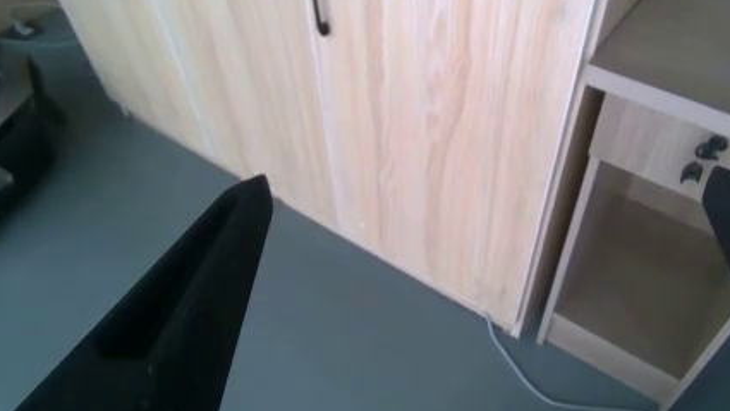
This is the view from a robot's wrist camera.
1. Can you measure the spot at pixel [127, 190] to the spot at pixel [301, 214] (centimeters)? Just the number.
40.9
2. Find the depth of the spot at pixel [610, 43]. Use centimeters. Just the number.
62.9
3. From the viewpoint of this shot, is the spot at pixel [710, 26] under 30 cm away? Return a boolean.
false
